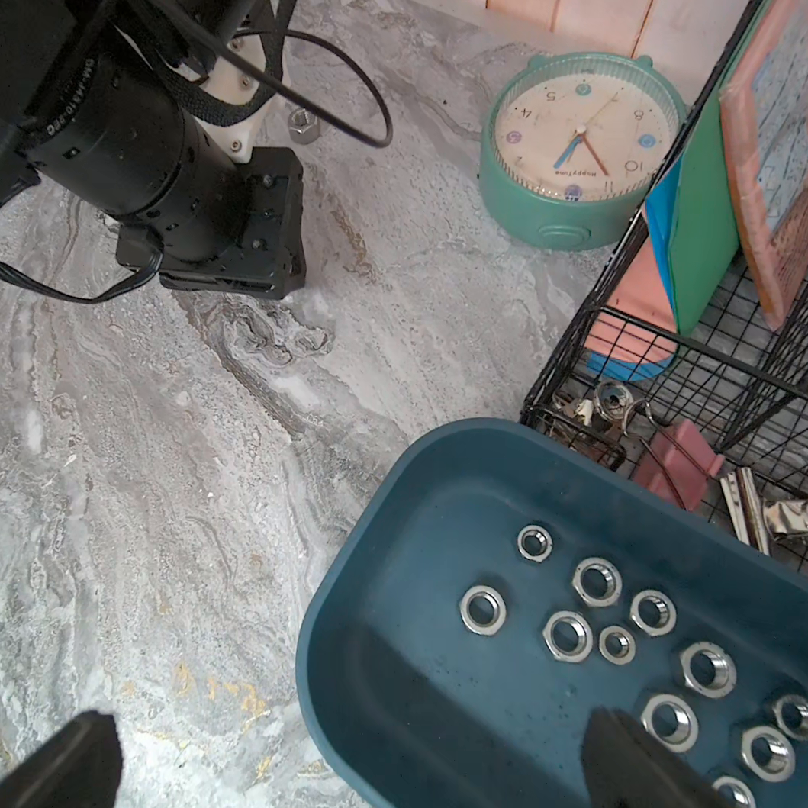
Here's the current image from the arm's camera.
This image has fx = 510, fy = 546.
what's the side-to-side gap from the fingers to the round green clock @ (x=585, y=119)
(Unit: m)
right by 0.148 m
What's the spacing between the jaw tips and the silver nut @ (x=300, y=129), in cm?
approx. 43.8 cm
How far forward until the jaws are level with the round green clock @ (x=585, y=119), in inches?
approx. 13.1 in
